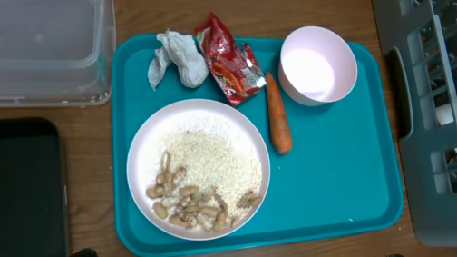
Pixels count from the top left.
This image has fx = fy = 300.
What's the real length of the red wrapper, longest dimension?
4.7 in

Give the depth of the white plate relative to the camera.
15.7 in

